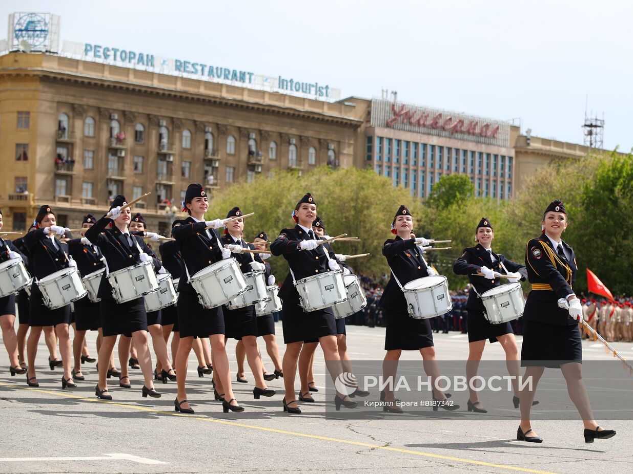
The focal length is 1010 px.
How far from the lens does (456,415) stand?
11.7 m

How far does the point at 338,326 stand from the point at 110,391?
323cm

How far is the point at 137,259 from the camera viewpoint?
12.5 meters

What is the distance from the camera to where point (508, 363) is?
12542mm

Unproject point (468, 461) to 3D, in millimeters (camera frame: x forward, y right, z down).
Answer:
(8395, 1261, 1873)

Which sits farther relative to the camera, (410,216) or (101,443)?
(410,216)

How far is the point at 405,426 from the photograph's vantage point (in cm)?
1059

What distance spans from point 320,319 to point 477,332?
2.22 m

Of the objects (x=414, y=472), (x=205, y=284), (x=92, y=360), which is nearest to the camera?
(x=414, y=472)

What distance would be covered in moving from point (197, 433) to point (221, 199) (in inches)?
2719

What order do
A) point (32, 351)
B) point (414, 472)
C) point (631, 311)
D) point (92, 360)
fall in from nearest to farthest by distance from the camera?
1. point (414, 472)
2. point (32, 351)
3. point (92, 360)
4. point (631, 311)

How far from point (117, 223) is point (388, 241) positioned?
11.0ft

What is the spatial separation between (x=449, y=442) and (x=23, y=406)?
4.79 m

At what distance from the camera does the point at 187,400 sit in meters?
12.3

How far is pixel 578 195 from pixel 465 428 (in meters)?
44.6

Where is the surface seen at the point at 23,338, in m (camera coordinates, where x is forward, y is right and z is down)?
(15.74, -4.55, 1.57)

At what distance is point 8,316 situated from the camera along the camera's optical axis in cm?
1447

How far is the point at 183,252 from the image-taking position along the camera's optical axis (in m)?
11.5

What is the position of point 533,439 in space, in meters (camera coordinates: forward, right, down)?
(9.57, 2.06, 1.93)

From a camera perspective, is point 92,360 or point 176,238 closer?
point 176,238

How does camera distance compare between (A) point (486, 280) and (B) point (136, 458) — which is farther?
(A) point (486, 280)

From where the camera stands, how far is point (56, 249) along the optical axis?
13939mm

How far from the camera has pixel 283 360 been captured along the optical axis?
1161 centimetres
